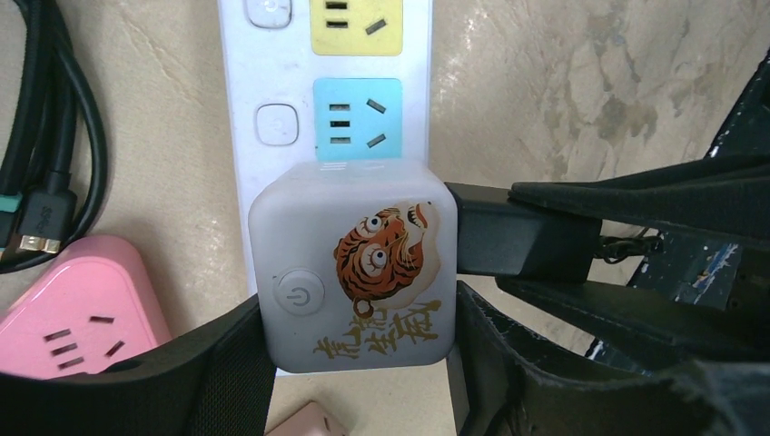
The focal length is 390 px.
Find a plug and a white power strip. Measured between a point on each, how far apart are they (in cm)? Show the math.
Plug: pixel (52, 200), depth: about 15.0 cm
White power strip: pixel (279, 32), depth: about 13.7 cm
Offset across the image: about 10.9 cm
Depth offset = 15.0 - 13.7 = 1.3 cm
Total distance = sqrt(offset across the image^2 + depth offset^2) = sqrt(10.9^2 + 1.3^2) = 11.0 cm
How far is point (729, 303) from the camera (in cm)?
13.6
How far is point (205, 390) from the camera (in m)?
0.08
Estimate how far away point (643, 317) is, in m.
0.11
